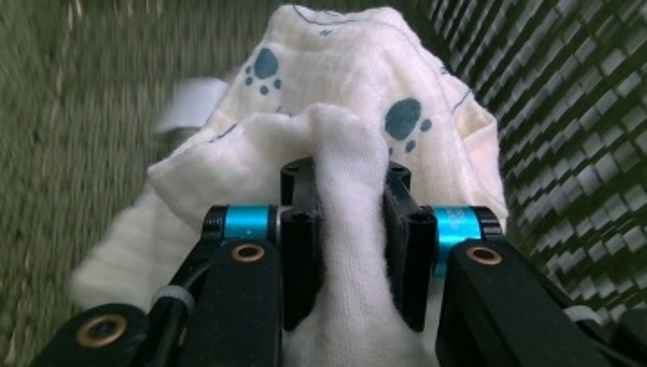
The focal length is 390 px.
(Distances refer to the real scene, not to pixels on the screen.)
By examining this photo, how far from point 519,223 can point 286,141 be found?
158 mm

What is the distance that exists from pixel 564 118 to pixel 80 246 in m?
0.235

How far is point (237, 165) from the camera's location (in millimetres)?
127

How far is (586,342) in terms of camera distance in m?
0.053

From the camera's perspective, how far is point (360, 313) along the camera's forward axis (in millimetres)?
81

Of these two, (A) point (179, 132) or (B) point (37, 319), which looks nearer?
(B) point (37, 319)

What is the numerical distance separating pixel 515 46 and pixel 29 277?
268mm

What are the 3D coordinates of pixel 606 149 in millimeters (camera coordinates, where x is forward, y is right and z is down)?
(172, 121, -15)

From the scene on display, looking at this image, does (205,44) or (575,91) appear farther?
(205,44)

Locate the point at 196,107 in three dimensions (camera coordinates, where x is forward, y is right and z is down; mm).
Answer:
(222, -74, -44)

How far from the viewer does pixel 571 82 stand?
0.186 meters

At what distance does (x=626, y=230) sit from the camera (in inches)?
6.60

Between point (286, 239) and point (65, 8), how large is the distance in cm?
24.9

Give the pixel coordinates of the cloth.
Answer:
(346, 165)

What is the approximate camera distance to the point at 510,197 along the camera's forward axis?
22.5 cm

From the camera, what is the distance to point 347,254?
8.7 cm

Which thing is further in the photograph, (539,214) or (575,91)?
(539,214)

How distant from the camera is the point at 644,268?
16.3 centimetres
